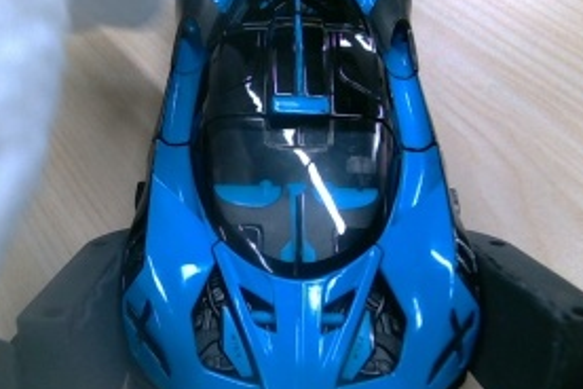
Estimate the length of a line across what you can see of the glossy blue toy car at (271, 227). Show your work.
Physical size ~ 5.7 cm
Edges: (132, 227), (459, 227)
Apparent size = 459 - 132 = 327 px
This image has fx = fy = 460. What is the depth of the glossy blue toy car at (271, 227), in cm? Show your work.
Distance = focal length * physical size / apparent size = 460 * 5.7 / 327 = 8.0 cm
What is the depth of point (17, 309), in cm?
10.2
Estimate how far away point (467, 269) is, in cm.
7.5
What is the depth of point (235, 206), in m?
0.080
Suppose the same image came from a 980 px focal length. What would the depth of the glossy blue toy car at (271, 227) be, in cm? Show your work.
Distance = focal length * physical size / apparent size = 980 * 5.7 / 327 = 17.1 cm
